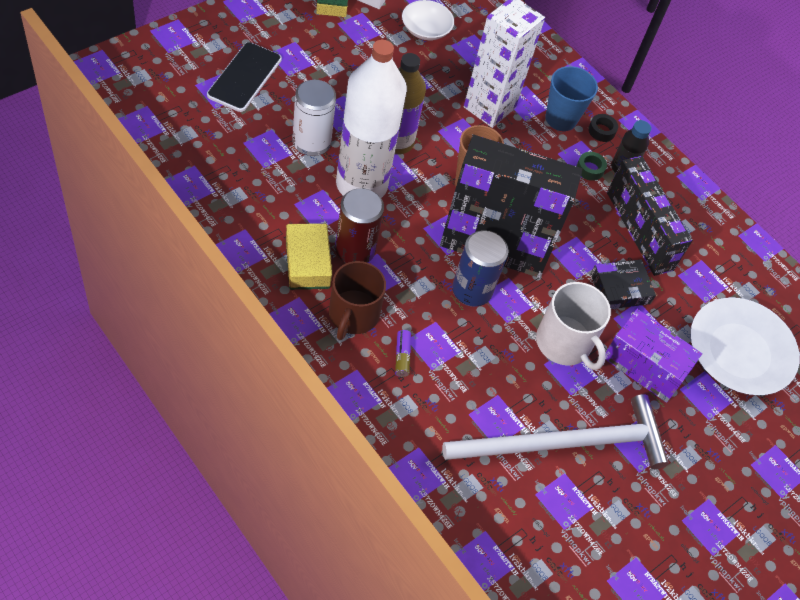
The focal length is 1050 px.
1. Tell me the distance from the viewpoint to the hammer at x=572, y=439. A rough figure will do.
153 cm
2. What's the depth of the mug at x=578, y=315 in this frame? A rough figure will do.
165 cm
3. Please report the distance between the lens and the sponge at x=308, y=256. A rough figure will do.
162 cm
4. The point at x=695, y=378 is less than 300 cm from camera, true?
yep
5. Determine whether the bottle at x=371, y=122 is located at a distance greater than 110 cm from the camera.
yep
